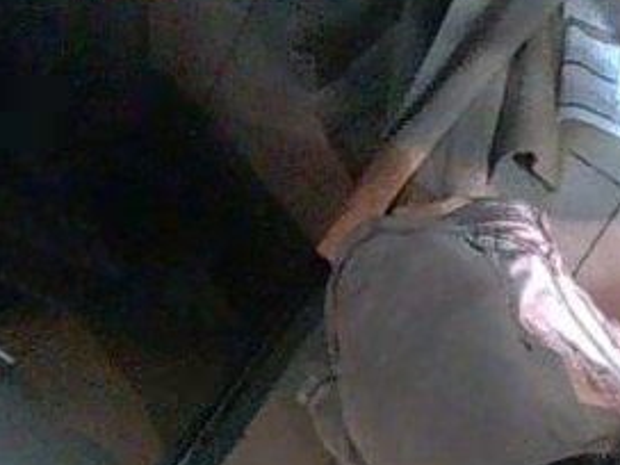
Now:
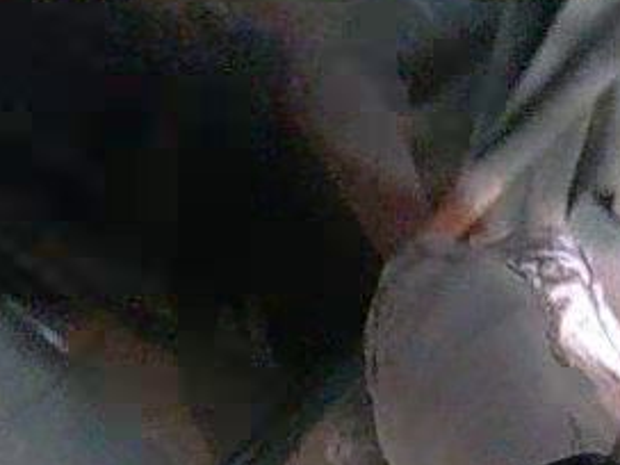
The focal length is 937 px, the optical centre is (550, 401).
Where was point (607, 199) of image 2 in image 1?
[528, 159]
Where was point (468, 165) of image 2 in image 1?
[385, 137]
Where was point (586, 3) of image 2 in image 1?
out of view
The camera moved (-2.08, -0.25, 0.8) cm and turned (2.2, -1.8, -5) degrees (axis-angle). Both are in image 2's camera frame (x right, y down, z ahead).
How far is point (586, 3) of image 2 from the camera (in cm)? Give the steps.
Match in image 1: out of view, so can't triangulate
Estimated depth: about 69.8 cm
